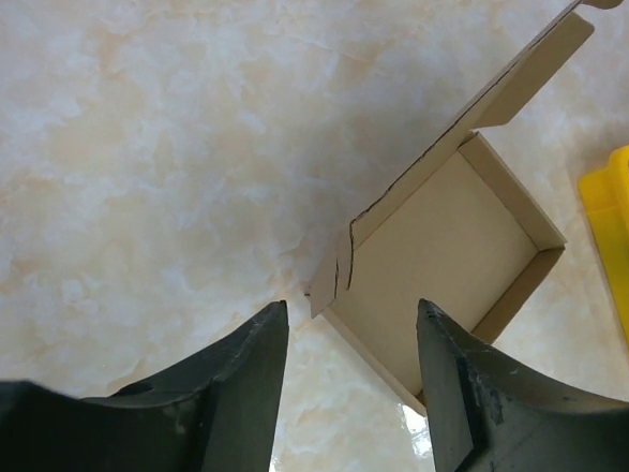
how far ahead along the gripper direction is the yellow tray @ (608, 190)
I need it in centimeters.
Roughly 22.1 centimeters.

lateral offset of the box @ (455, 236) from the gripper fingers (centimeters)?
Right by 9.5 centimeters.

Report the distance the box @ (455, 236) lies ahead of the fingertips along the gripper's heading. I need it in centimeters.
Roughly 17.9 centimeters.

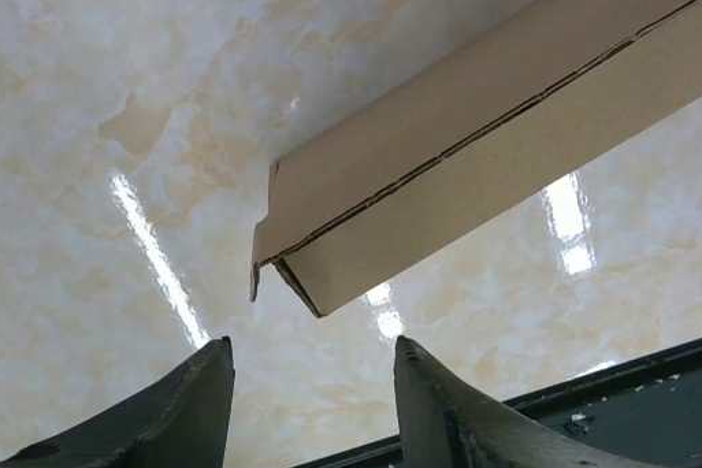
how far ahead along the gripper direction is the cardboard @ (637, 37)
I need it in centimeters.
Roughly 7.3 centimeters.

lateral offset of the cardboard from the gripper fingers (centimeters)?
Right by 9.4 centimeters.

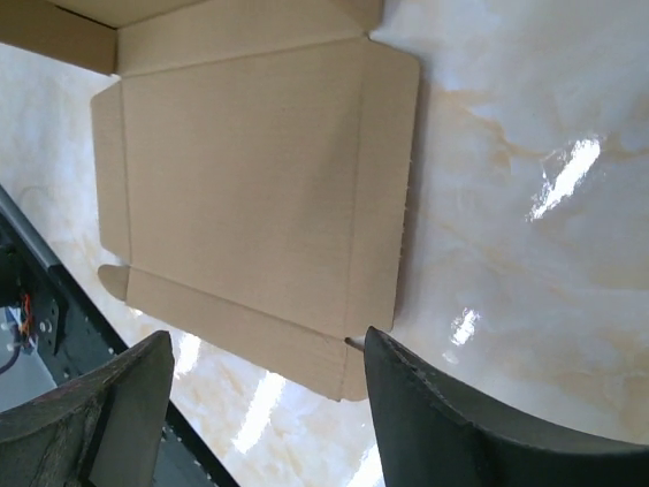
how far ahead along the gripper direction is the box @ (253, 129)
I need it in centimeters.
Roughly 12.7 centimeters.

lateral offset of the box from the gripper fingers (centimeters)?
Left by 1.0 centimeters.

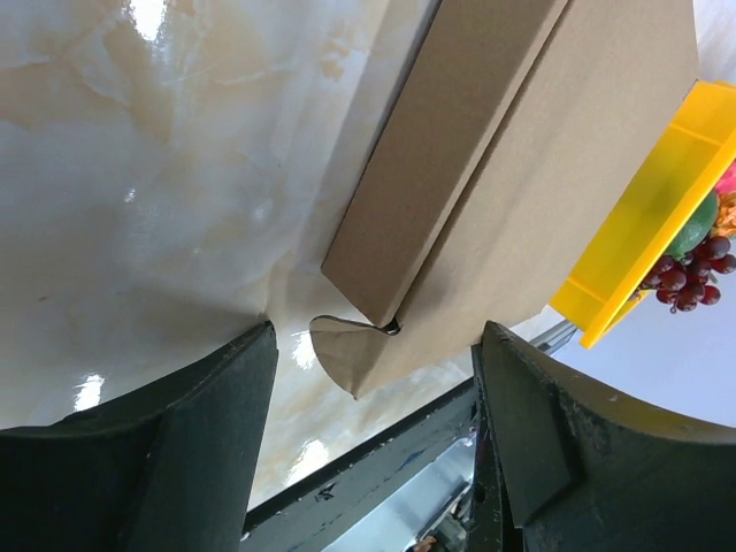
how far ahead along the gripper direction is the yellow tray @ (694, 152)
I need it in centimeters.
Roughly 21.7 centimeters.

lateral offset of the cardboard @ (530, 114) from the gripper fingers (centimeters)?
Right by 4.0 centimeters.

